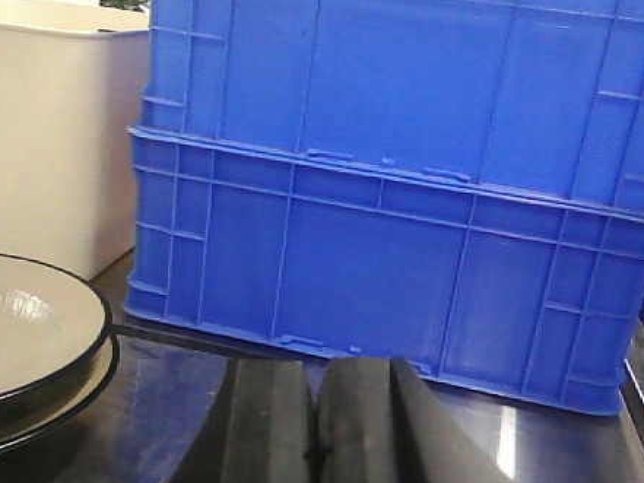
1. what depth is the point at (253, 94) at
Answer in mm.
545mm
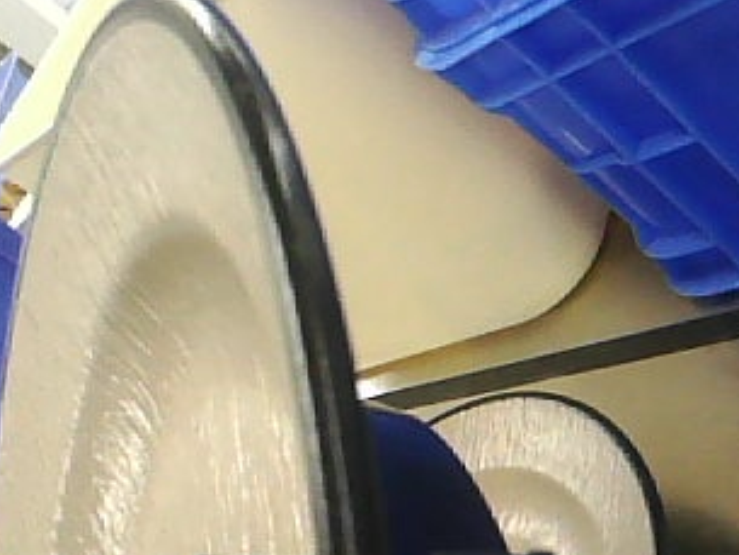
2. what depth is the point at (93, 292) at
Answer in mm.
235mm
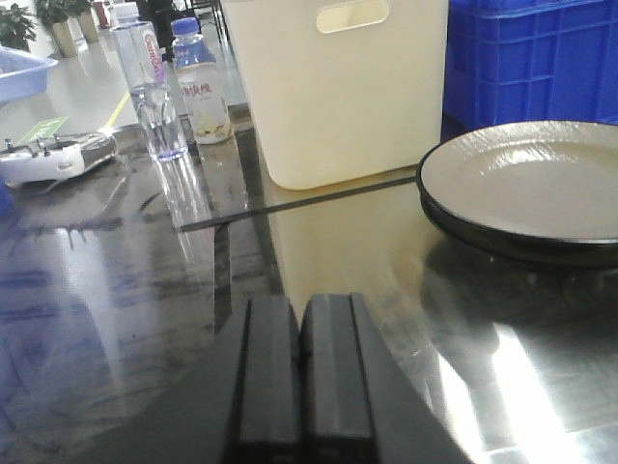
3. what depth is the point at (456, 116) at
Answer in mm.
677mm
